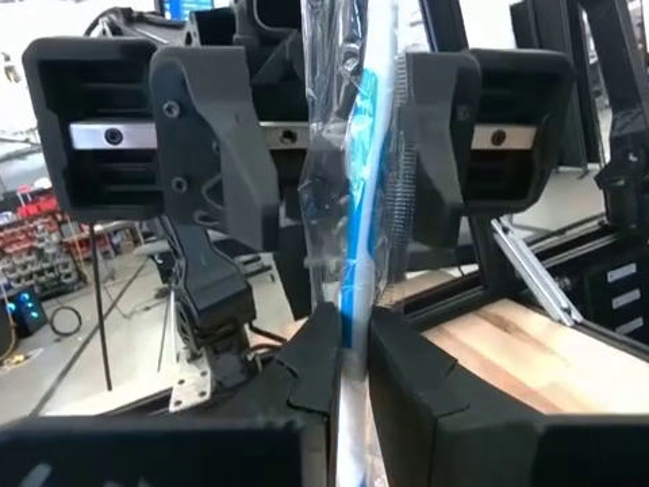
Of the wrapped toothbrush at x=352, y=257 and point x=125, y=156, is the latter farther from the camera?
Yes
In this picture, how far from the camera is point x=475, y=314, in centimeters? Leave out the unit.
55.7
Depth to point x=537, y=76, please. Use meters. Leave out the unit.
0.163
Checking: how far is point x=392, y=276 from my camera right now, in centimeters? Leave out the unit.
10.5
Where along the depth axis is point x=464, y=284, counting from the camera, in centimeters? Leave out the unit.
61.4
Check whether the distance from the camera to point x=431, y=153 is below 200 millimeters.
Yes
